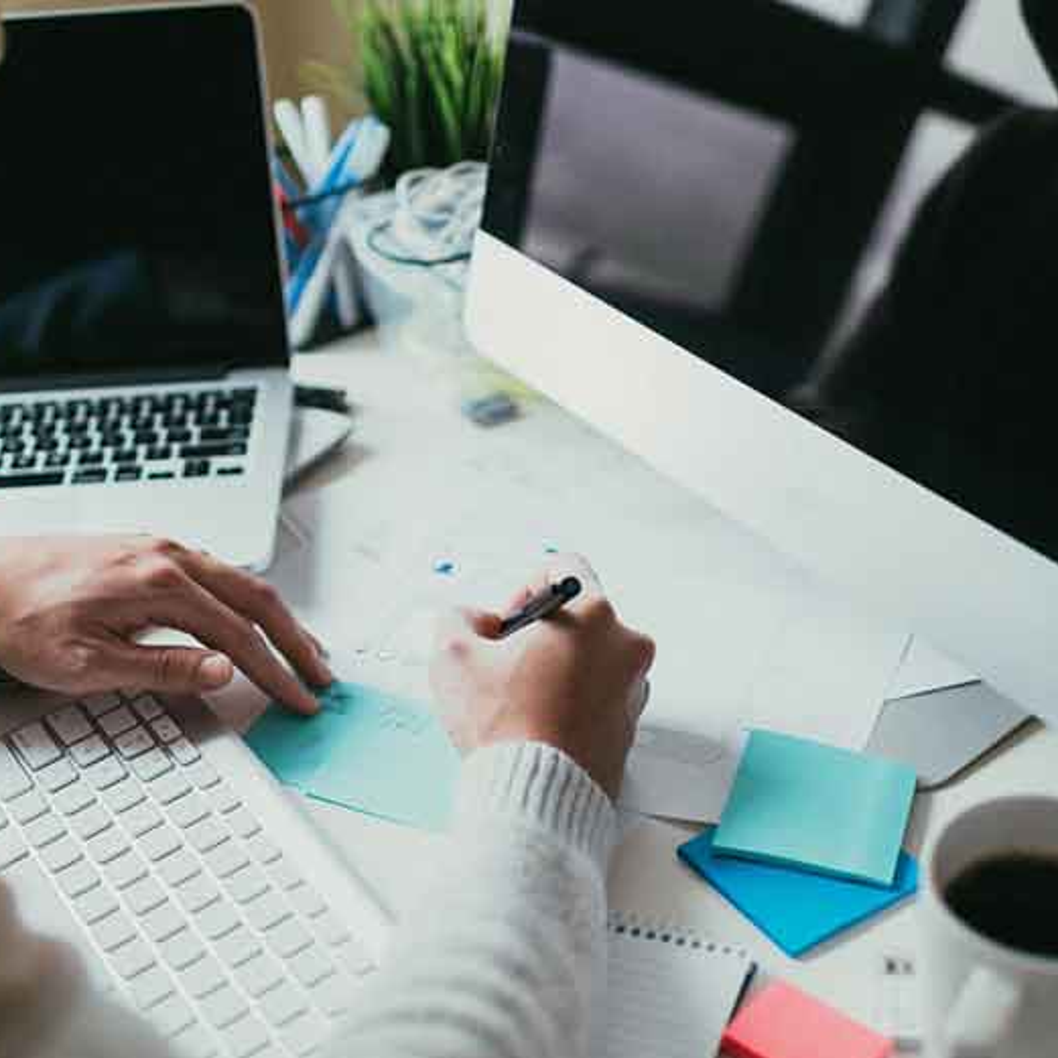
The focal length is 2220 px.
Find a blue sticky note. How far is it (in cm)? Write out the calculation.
Pixel: (795, 894)
Edges: (677, 853), (910, 894)
Size in the image = sqrt((910 - 677)^2 + (894 - 853)^2) = 237 px
Actual size: about 9.9 cm
Distance from the camera = focal length * actual size / size in the image = 2220 * 9.9 / 237 = 92.7 cm
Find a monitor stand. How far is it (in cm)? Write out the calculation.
Pixel: (945, 730)
Edges: (866, 748), (1026, 711)
Size in the image = sqrt((1026 - 866)^2 + (748 - 711)^2) = 164 px
Actual size: about 7.5 cm
Distance from the camera = focal length * actual size / size in the image = 2220 * 7.5 / 164 = 101.5 cm
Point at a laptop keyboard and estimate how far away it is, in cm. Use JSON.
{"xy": [15, 447], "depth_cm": 123.9}
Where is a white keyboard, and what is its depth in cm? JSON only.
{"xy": [175, 876], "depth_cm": 93.4}
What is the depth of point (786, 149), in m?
0.978
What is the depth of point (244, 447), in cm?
122.8
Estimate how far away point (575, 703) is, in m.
0.962
